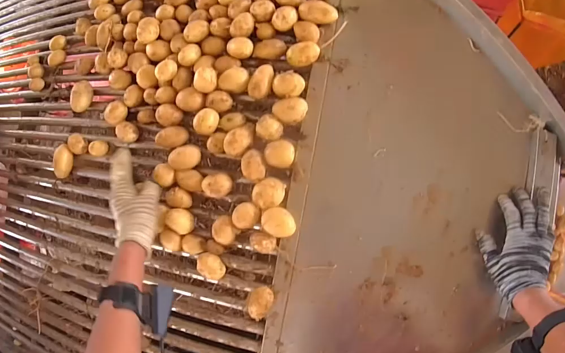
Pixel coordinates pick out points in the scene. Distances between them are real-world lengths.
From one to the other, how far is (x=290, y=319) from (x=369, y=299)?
12.0cm

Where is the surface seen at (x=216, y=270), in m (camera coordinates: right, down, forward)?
(-0.095, 0.132, 0.472)

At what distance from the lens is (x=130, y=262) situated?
1.379 feet

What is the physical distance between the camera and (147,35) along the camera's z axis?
1.646 ft

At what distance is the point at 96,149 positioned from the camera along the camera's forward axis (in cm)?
54.3

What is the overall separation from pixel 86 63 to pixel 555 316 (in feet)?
2.751

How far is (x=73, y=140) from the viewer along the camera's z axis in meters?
0.539

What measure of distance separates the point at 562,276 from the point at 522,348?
1.594ft

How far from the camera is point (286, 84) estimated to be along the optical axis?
1.571 ft

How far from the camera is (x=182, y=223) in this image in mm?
490

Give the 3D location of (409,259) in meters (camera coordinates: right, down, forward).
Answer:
(0.183, 0.116, 0.467)

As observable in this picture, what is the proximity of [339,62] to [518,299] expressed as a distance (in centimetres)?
42.6

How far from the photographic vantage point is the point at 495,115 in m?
0.464

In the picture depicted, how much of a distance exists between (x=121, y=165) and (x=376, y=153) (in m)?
0.374

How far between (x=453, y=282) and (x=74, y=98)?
0.709m

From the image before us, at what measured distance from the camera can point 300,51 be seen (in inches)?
18.93

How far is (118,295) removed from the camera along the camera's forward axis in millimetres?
371

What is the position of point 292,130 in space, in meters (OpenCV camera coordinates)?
(0.014, -0.066, 0.499)
